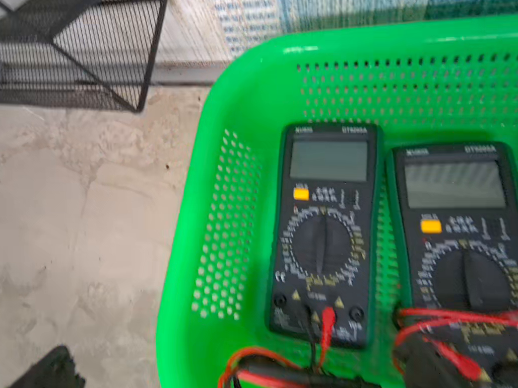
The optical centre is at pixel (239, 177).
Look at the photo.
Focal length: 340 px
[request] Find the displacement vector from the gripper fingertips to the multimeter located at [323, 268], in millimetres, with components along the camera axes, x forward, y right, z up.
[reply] (164, 65, -16)
